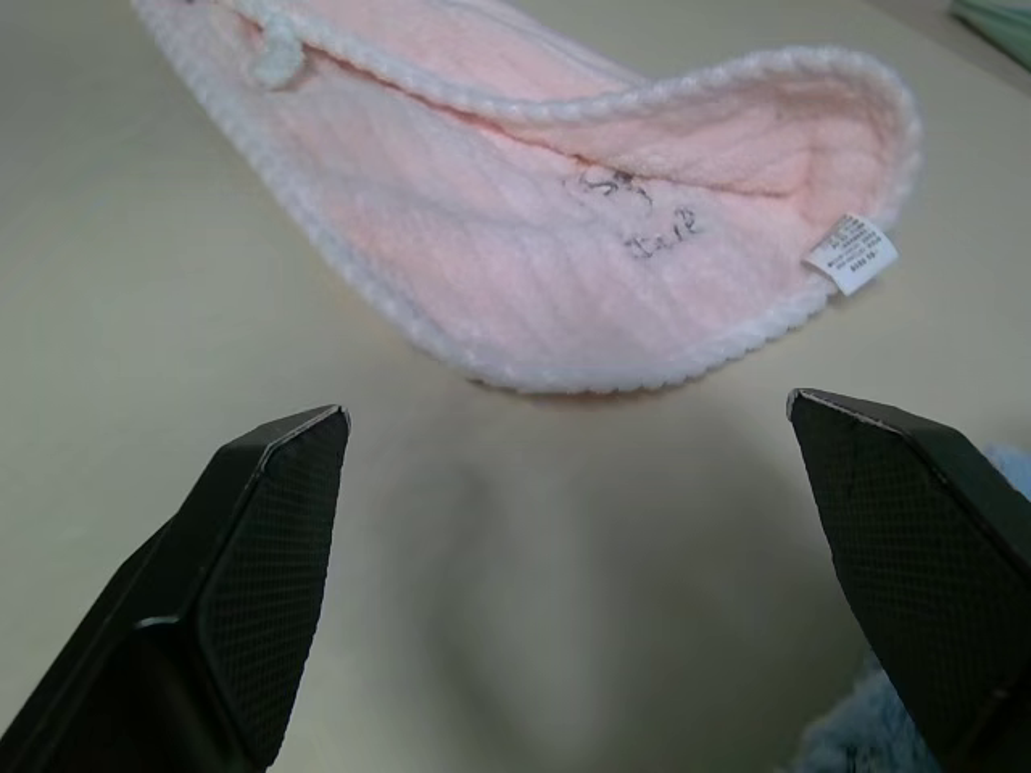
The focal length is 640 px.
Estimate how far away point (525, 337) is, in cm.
17.7
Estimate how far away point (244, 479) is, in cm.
6.9
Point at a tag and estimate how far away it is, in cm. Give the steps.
Location: (849, 252)
Endpoints: (829, 280), (877, 229)
Apparent size = sqrt((877 - 829)**2 + (280 - 229)**2) = 70 px
Physical size ~ 2.3 cm
Distance = focal length * physical size / apparent size = 640 * 2.3 / 70 = 21.0 cm
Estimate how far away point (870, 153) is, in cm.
20.0
